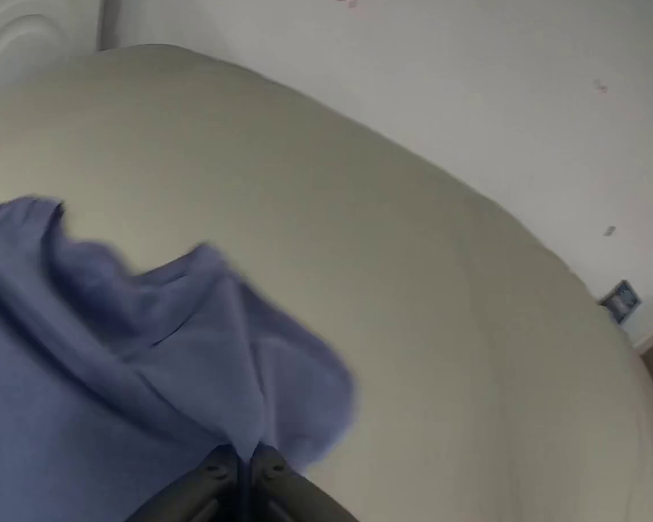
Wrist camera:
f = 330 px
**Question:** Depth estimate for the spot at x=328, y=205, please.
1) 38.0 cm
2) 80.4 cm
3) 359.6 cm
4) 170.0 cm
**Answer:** 1

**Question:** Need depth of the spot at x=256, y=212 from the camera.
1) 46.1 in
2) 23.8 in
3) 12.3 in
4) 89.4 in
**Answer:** 3

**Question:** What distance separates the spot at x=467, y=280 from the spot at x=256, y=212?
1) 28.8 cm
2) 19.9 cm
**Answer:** 1

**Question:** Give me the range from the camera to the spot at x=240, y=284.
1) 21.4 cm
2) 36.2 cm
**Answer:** 1

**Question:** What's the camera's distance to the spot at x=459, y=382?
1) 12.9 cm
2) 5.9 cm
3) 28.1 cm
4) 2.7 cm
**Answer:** 3

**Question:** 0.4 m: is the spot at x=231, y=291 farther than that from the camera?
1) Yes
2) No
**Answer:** 2

